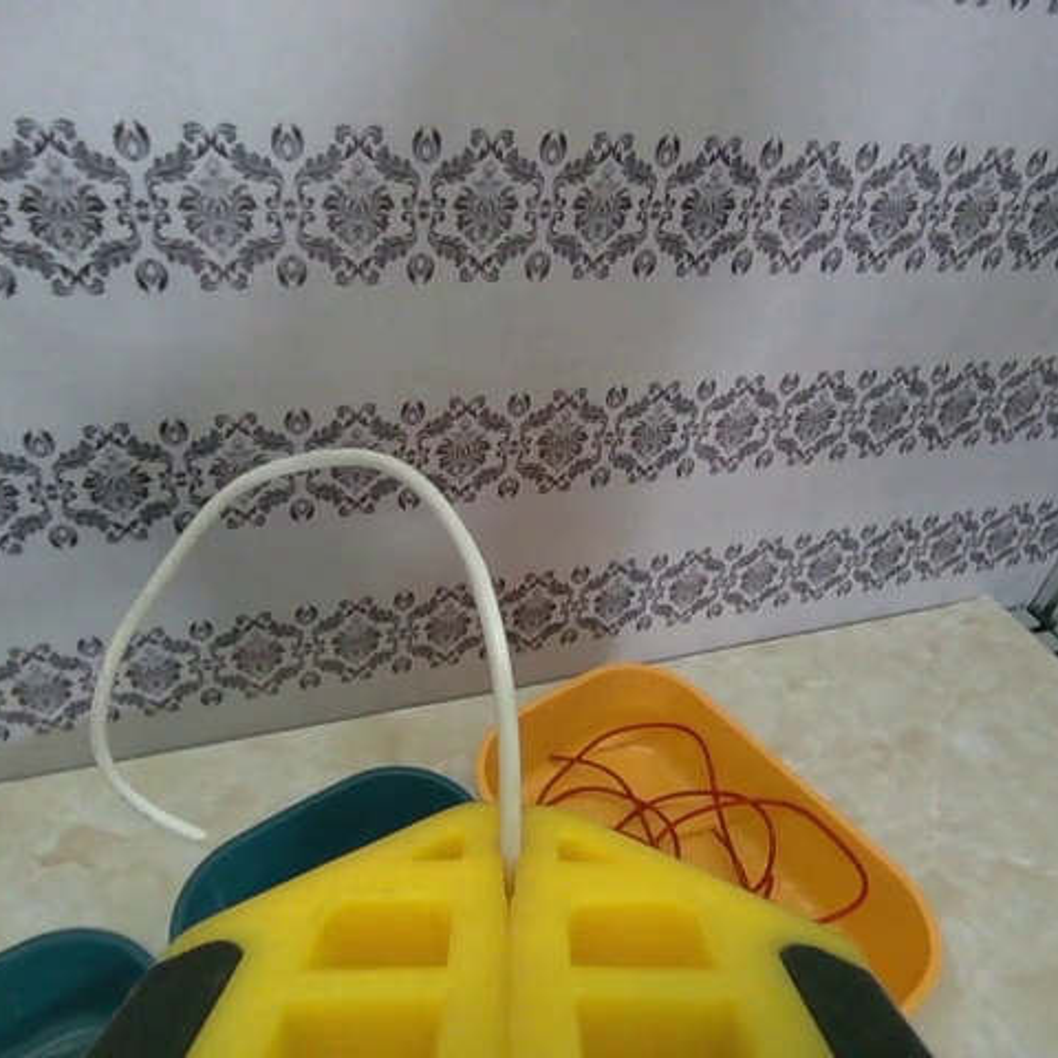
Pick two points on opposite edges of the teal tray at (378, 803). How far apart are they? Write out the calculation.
Physical size ≈ 14.0 cm
Opposite edges: (180, 895), (438, 775)
Size in pixels = sqrt((438 - 180)^2 + (895 - 775)^2) = 285 px
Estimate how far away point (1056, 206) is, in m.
0.511
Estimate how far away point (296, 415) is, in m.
0.436
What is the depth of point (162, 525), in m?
0.449
